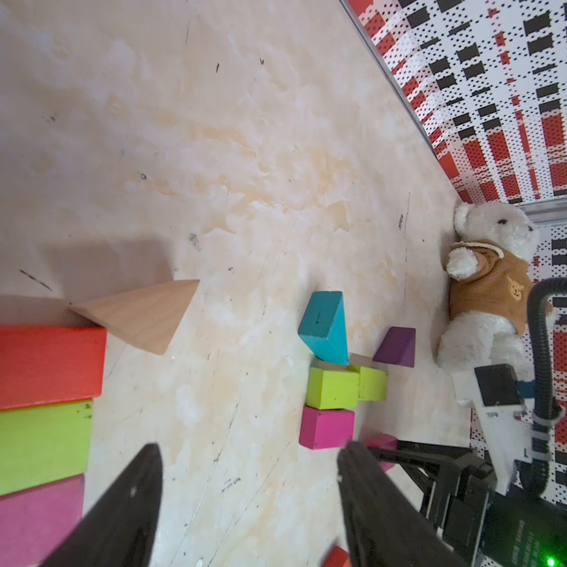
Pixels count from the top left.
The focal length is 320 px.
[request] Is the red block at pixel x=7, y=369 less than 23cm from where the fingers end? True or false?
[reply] True.
